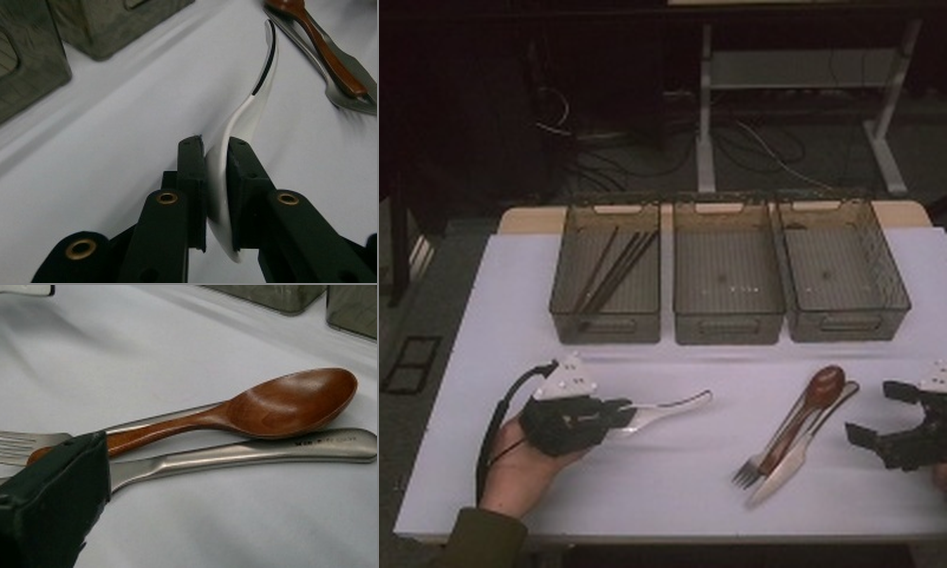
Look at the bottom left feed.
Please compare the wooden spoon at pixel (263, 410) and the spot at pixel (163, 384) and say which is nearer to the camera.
The wooden spoon at pixel (263, 410)

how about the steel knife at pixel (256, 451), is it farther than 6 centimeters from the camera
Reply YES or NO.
YES

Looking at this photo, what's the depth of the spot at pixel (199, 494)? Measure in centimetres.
14.9 centimeters

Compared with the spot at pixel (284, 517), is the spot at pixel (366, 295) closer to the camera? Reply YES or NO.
NO

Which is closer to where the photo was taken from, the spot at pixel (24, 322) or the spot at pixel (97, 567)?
The spot at pixel (97, 567)

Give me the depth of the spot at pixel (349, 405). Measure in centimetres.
15.4 centimeters

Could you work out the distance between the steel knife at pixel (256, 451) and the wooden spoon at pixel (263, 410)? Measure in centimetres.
2.0 centimeters

